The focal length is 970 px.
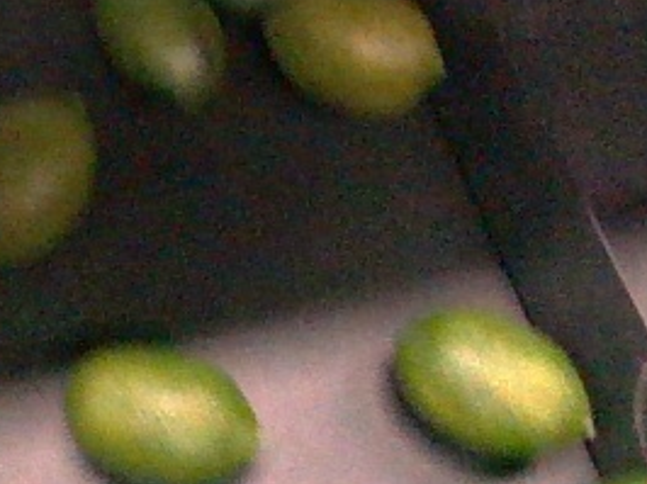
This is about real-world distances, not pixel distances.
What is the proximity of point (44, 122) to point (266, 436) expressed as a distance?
0.574 ft

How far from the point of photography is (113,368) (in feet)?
1.32

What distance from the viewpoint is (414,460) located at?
17.61 inches

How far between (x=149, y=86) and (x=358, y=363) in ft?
0.56

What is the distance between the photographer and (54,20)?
0.51 metres

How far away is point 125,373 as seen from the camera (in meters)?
0.40

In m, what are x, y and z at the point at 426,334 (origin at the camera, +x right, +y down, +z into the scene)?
(0.043, 0.040, 0.442)

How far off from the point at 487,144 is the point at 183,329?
0.18 meters

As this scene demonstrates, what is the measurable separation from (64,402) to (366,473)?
0.446 feet

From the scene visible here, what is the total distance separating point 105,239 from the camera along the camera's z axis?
1.515ft

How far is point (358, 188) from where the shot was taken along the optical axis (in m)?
0.50

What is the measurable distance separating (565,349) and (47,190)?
248 millimetres

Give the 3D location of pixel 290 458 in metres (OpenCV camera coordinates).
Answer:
(-0.016, 0.095, 0.438)

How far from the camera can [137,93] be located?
0.50m

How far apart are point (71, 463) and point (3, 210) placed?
0.12 meters

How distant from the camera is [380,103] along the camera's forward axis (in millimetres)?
498

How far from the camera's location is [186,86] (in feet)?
1.56

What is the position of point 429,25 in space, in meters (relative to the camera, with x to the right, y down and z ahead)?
(0.056, -0.116, 0.526)
